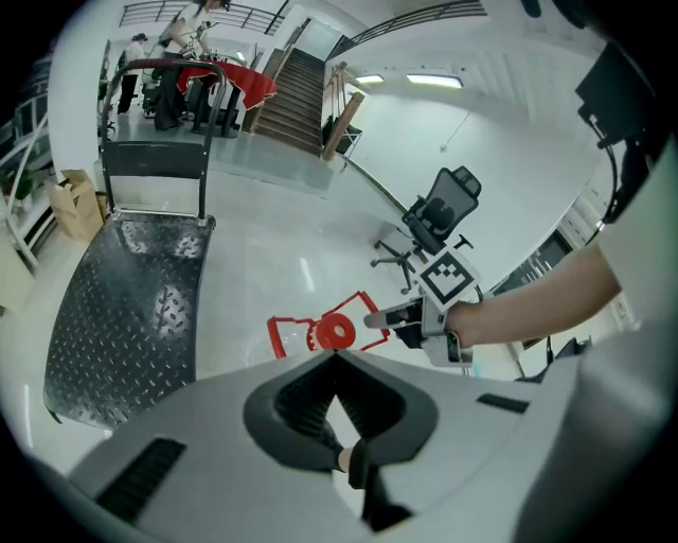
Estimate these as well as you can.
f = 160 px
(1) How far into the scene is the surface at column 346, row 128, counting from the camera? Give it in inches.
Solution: It's about 93.4 in away.
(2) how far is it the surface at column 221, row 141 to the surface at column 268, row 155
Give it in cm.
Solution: Estimated: 53.0 cm.
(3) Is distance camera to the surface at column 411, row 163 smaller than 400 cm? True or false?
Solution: true
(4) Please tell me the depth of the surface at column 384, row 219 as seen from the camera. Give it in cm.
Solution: I'd say 163.4 cm.
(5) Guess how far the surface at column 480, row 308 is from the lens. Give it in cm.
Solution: Roughly 17.1 cm.
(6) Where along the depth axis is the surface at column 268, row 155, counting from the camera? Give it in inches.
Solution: Roughly 53.8 in from the viewpoint.
